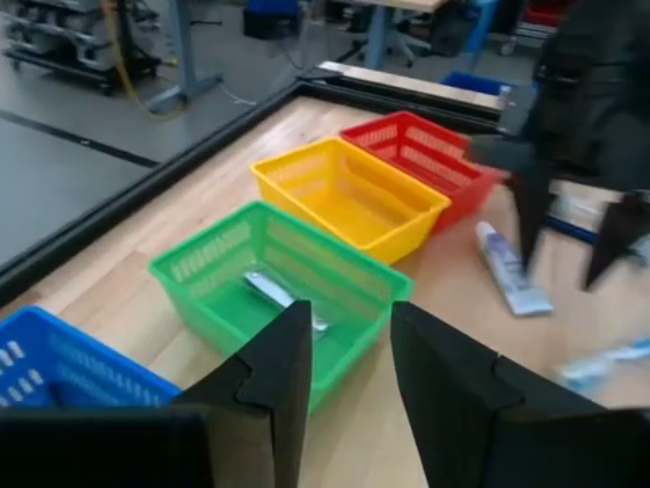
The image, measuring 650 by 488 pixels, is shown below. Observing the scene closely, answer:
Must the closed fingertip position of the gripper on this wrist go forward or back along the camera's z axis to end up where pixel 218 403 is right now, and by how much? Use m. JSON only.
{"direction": "back", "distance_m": 0.050}

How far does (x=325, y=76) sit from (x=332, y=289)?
48.9 cm

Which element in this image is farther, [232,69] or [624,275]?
[232,69]

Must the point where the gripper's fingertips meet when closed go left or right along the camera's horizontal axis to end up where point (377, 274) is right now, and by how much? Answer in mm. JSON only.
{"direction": "right", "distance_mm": 30}

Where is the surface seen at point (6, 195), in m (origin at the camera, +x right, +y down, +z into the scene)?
(-1.369, -0.206, 1.831)

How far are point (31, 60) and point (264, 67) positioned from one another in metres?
1.56

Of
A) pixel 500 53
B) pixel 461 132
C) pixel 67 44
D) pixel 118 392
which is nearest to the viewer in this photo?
pixel 118 392

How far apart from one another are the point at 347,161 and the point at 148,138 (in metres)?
2.16

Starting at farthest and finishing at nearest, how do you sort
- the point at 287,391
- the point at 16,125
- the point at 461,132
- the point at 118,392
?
the point at 16,125 > the point at 461,132 > the point at 118,392 > the point at 287,391

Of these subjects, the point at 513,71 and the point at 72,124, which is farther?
the point at 513,71

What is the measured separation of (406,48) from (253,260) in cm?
341.3

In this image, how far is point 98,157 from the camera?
2133mm

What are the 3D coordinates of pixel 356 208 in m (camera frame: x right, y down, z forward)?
(0.033, -0.037, 0.461)

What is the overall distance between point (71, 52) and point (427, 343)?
339.8cm

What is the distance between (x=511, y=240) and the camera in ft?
1.45

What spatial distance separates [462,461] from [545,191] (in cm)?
28.4

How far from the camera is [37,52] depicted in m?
2.81

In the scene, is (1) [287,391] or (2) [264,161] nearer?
(1) [287,391]

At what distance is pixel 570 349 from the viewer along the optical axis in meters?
0.34

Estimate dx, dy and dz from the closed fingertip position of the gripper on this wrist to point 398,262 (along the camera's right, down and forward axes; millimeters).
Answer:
(60, -3, 294)

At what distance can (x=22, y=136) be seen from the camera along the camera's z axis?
7.348ft

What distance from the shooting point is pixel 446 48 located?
9.772 feet

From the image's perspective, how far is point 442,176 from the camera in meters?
0.51

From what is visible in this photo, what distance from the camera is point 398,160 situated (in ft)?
1.76

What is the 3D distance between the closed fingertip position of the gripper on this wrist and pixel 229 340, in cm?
18.0

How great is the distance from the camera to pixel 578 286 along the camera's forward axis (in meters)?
0.40

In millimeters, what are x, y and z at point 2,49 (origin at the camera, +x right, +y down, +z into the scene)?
(-2395, -1441, 3167)
